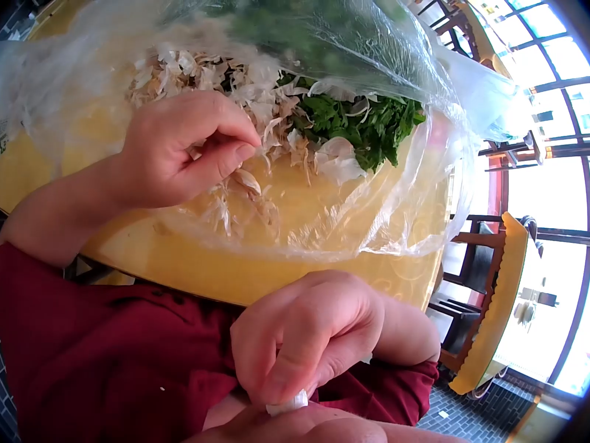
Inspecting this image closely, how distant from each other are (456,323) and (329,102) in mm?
1238

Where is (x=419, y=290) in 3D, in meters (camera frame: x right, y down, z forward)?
(0.199, 0.108, 0.310)

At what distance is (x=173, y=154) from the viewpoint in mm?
114

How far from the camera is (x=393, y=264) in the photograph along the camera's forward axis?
290mm

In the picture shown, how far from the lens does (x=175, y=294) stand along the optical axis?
0.199m

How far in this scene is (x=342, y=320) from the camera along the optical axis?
90 millimetres

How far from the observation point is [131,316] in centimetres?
13.3

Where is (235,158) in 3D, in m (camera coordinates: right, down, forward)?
(-0.038, -0.041, 0.139)

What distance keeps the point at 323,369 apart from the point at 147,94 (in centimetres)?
26.1

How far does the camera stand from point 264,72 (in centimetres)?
16.6

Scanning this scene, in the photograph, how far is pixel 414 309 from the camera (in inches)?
8.08

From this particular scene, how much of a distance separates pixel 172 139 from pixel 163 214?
12.4 cm

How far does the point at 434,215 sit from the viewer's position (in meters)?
0.309

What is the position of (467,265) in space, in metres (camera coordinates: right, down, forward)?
(0.866, 0.209, 0.871)

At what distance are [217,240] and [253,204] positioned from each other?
0.051 metres

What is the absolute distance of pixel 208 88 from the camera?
176mm
